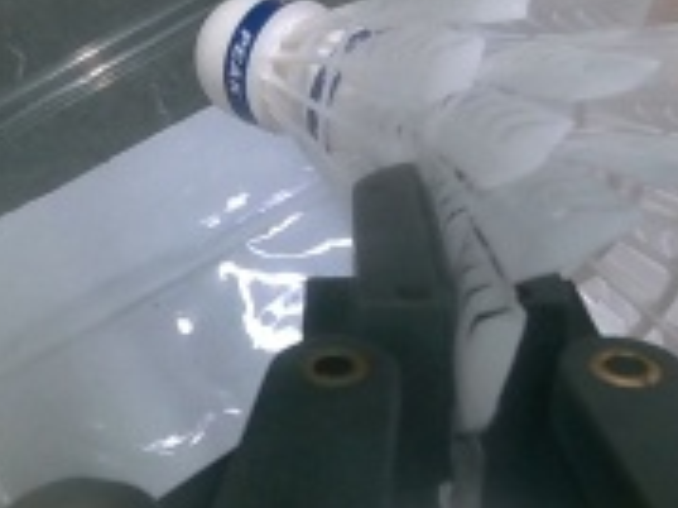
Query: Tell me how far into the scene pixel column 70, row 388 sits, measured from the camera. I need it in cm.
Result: ~34.5 cm.
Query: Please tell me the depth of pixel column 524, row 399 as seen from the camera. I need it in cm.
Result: ~8.0 cm.
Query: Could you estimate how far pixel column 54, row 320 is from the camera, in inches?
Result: ~14.1 in.
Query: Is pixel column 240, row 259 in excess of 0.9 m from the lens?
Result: No.
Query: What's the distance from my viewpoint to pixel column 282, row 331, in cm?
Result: ~35.1 cm.
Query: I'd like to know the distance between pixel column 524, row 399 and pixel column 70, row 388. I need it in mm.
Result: ~298 mm.
